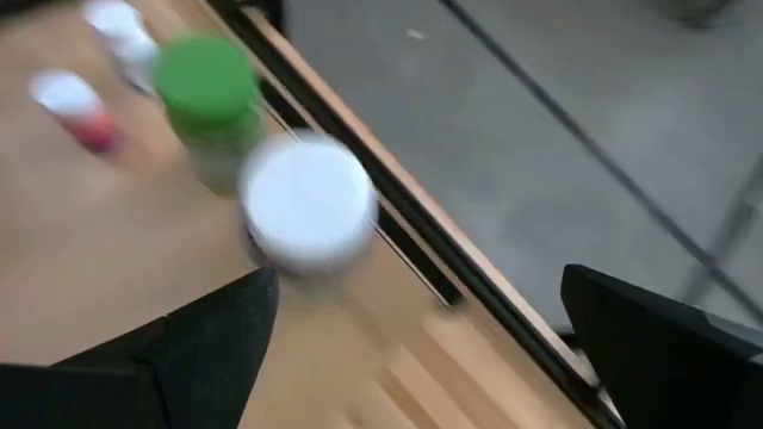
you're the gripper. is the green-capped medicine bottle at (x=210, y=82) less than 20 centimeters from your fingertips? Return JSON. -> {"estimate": true}
